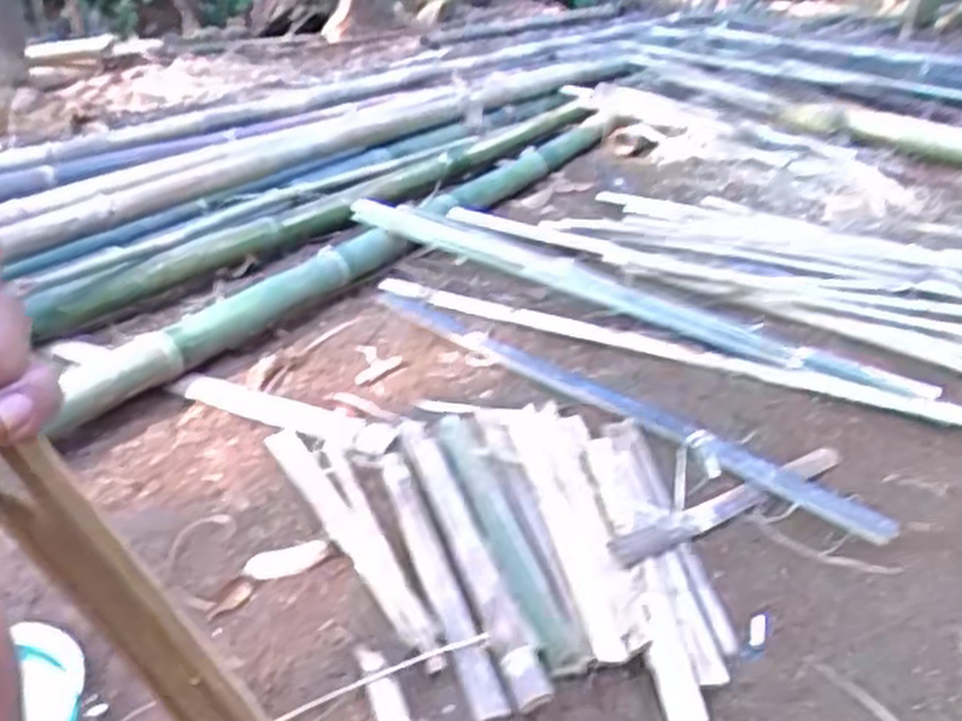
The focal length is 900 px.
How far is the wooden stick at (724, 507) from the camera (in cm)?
104.4
